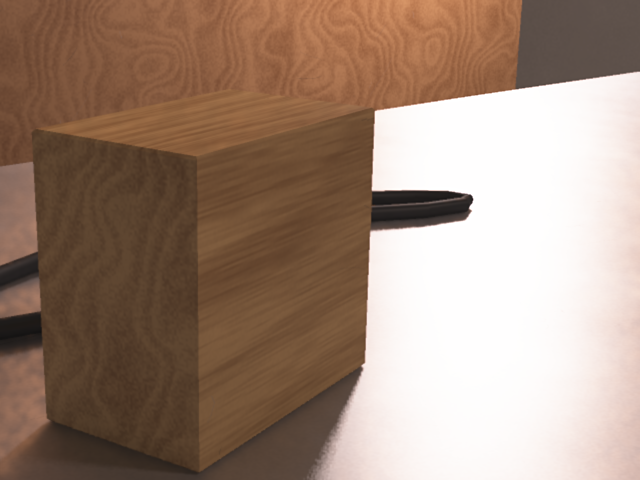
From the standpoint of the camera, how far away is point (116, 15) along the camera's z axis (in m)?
0.766

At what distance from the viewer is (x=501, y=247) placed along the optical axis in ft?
1.137

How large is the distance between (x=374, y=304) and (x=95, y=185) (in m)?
0.112

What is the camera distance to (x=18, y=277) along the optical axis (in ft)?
0.998

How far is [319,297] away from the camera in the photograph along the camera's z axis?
0.758ft

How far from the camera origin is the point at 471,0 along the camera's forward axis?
102.0cm

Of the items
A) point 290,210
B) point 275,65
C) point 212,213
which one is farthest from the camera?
point 275,65

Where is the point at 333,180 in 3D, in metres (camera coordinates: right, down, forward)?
(0.003, -0.012, 0.227)

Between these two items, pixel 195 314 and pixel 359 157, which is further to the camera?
pixel 359 157

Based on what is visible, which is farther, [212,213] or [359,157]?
[359,157]

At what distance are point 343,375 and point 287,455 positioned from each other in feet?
0.124

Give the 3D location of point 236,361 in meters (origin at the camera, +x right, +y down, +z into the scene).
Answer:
(-0.016, 0.023, 0.208)

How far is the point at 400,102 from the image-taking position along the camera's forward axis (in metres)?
0.986

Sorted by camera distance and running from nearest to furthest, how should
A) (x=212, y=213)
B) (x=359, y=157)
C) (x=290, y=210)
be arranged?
(x=212, y=213) < (x=290, y=210) < (x=359, y=157)

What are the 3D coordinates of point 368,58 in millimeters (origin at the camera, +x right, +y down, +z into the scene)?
(42, -156, 945)

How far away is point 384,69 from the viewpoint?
0.962 meters

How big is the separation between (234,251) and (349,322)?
51mm

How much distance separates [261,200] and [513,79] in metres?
0.921

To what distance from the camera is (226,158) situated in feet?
0.636

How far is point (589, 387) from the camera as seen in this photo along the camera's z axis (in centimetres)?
24.6

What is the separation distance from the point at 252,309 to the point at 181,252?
0.023 metres

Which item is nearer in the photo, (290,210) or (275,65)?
(290,210)

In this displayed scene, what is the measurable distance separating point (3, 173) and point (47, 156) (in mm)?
229
